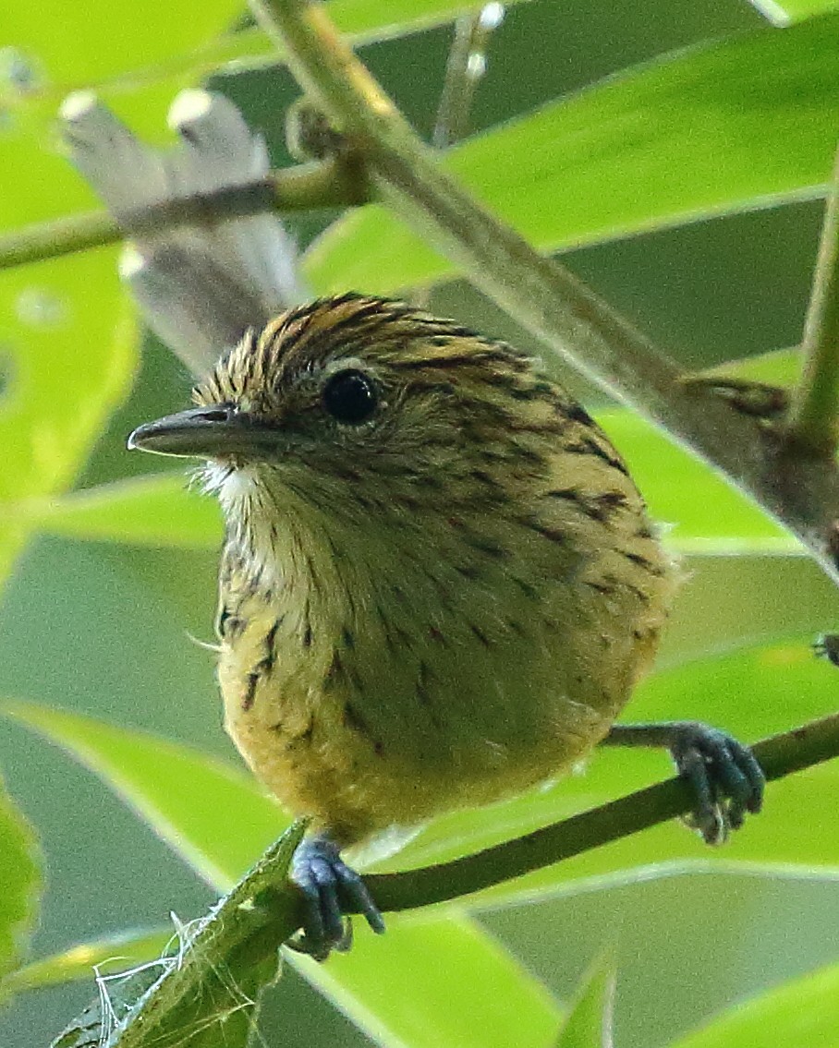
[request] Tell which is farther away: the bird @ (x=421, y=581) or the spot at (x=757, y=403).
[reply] The bird @ (x=421, y=581).
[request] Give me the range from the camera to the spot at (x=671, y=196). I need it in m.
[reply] 0.230 m.
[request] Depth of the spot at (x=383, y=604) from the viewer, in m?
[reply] 0.260 m.
